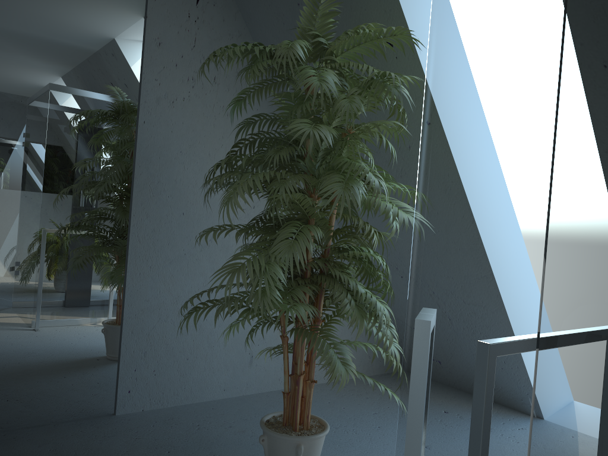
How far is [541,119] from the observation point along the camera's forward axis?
17.6 inches

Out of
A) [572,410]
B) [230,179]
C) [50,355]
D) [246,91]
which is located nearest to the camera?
[572,410]

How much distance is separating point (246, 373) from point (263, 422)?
1114 mm

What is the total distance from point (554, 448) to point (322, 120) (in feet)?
5.60

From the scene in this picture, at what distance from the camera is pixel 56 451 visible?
90.4 inches

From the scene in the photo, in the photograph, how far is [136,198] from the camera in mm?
2755

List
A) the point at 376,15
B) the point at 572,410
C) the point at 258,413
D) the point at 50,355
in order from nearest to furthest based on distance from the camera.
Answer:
the point at 572,410
the point at 376,15
the point at 50,355
the point at 258,413

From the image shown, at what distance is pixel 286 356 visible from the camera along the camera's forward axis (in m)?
2.12

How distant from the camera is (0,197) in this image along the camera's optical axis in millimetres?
2393

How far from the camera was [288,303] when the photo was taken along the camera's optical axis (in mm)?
1979

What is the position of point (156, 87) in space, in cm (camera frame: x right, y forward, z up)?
(-78, 279, 74)

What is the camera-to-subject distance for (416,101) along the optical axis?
2521mm

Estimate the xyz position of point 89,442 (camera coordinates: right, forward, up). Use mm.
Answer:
(-982, 2414, -982)

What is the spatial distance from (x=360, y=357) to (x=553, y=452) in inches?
136

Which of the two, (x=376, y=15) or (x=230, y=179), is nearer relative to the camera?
(x=230, y=179)

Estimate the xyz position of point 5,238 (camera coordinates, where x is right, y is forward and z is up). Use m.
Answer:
(-1.37, 2.41, -0.05)

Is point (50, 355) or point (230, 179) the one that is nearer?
point (230, 179)

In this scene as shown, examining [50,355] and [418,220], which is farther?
[50,355]

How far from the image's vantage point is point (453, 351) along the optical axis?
18.4 inches

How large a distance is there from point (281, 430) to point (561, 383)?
5.96ft

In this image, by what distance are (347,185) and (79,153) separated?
1.52 m

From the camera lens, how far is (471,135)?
0.46 meters

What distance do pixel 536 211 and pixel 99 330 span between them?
2622mm
